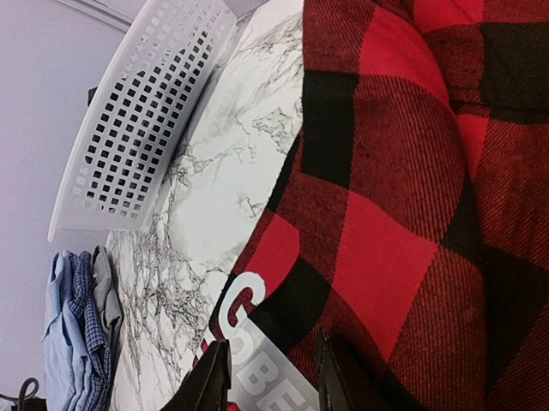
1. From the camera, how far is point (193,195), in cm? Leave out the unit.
24.1
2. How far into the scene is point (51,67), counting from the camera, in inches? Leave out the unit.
17.3
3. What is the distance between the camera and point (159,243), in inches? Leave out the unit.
10.6
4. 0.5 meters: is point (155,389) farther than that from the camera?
no
